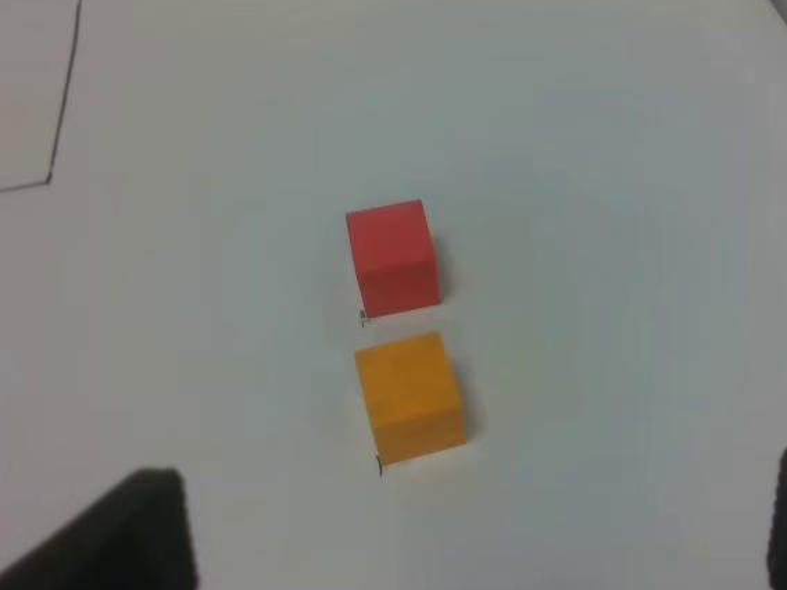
Along the approach direction, how far is the loose red cube seen at column 393, row 254 past the fingertips, in inches? Tell me briefly.

Roughly 11.5 inches.

Side of the loose orange cube seen at column 408, row 396 with respect to the end effector: left or right? Tell me briefly.

Confirmed: left.

camera to the loose orange cube seen at column 408, row 396 distance pls
Report lengths in inches. Answer in a sentence.

Its depth is about 14.6 inches.

